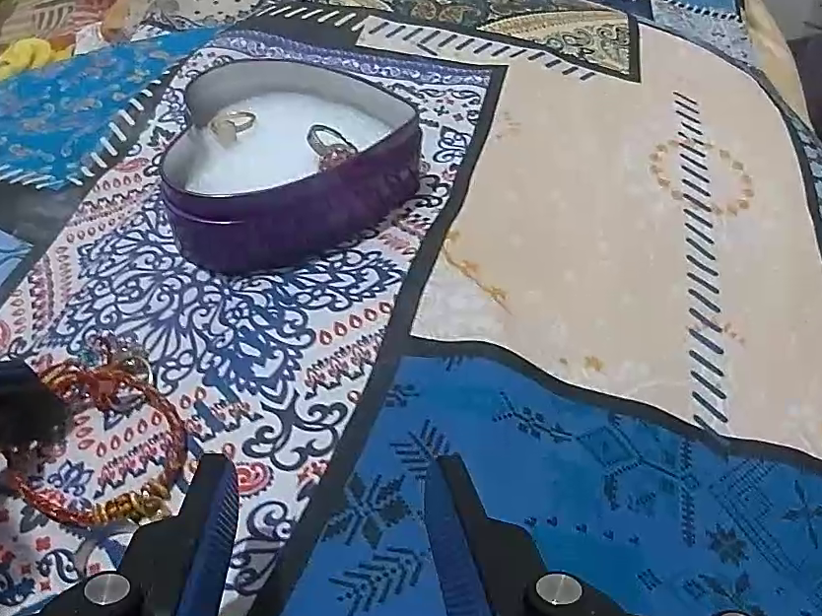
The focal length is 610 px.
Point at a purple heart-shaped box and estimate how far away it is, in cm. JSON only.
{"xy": [291, 222], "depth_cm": 20.6}
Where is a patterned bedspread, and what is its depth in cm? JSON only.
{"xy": [630, 298], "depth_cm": 19.6}
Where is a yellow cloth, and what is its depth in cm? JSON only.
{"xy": [28, 52], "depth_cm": 66.1}
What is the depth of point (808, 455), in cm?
14.3
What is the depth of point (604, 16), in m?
0.33
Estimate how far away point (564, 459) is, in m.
0.14
